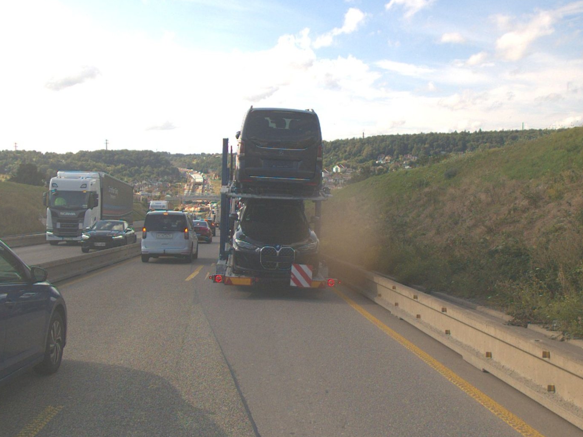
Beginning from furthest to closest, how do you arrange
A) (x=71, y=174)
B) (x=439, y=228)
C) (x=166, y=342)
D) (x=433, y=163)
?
1. (x=433, y=163)
2. (x=71, y=174)
3. (x=439, y=228)
4. (x=166, y=342)

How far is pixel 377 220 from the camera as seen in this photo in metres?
44.9

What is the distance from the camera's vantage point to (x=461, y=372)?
7274 mm

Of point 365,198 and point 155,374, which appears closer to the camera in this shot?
point 155,374

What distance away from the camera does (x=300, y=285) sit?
13461 mm

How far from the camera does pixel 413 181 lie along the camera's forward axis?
53.6 m

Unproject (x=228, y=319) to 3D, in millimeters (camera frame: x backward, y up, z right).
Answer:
(-11000, -1550, -1014)

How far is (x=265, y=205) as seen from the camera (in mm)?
15493

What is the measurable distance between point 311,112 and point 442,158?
4427 centimetres

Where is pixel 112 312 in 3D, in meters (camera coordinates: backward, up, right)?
(-11.54, -1.52, -3.04)

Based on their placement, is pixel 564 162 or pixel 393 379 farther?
pixel 564 162

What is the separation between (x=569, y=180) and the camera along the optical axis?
80.1 feet

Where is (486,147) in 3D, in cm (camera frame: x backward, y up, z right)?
(-4485, 437, 1261)

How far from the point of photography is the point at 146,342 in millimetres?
8670

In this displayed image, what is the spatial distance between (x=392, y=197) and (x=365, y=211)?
15.4 ft

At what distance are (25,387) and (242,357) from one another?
2577 mm

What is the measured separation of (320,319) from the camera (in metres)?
11.3

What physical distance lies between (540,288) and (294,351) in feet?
18.8

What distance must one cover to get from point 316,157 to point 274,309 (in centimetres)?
343

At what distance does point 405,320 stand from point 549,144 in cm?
2698

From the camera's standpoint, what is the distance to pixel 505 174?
34.9 m

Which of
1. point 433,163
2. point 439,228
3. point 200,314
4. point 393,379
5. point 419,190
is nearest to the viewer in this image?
point 393,379

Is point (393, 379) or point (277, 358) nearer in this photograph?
point (393, 379)
